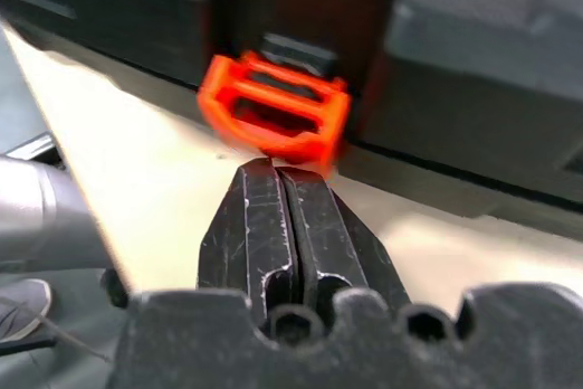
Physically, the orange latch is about 3 centimeters in length.
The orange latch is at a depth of 8 centimeters.
